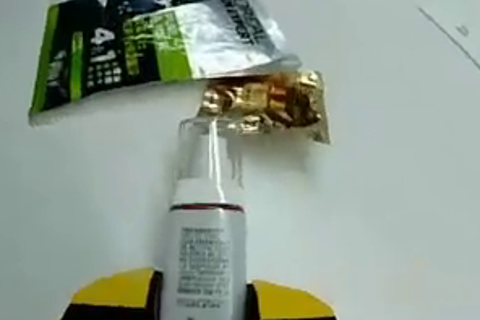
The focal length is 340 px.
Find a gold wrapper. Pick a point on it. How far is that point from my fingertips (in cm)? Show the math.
Where the fingertips would meet: pixel (233, 260), depth ~ 12.8 cm
Gold wrapper: pixel (282, 99), depth ~ 17.5 cm
Ahead = object depth - fingertip depth = 17.5 - 12.8 = 4.7 cm
Right of the fingertips ~ 3.0 cm
Down from the fingertips ~ -6.6 cm
Distance = sqrt(ahead**2 + right**2 + down**2) = sqrt(4.7**2 + 3.0**2 + (-6.6)**2) = 8.6 cm
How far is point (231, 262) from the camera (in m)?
0.104
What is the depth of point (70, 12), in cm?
23.8
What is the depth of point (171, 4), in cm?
23.5
